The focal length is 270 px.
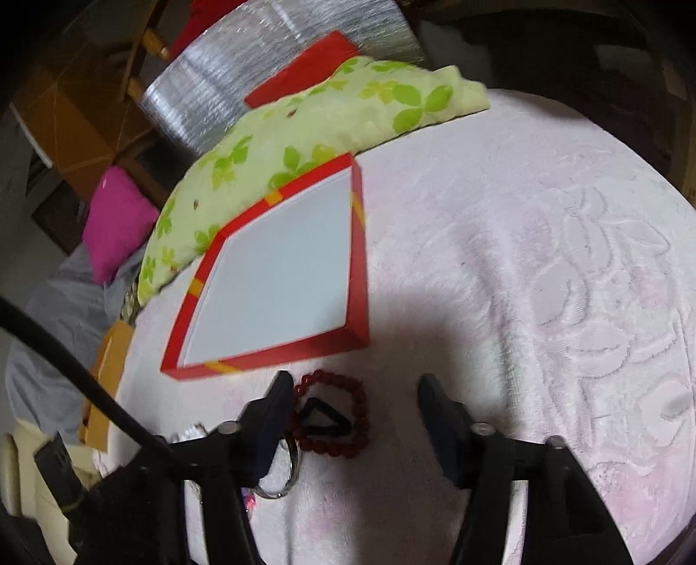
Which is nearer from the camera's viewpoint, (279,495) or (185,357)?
(279,495)

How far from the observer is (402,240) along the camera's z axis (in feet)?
0.754

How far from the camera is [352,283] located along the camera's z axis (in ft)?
0.612

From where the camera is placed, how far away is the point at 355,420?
0.511ft

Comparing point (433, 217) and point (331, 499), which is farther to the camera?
point (433, 217)

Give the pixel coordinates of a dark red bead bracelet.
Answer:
(348, 417)

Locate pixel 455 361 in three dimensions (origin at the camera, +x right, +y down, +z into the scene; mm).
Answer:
(62, 34, 151)

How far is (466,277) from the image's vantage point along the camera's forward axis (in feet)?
0.586

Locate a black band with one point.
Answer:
[324,420]

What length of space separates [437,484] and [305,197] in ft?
1.195

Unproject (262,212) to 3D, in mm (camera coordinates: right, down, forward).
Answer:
(-143, -149, 391)

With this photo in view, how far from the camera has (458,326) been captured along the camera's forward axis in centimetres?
16.2

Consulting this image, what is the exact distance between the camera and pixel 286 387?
4.32 inches

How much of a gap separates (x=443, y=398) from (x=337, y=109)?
0.414 meters

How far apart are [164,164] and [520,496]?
1.320 metres

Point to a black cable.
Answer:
(65, 361)

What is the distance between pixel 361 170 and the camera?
1.101ft

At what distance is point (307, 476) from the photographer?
152mm

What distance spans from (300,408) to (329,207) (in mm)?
228

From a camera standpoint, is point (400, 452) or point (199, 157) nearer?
point (400, 452)
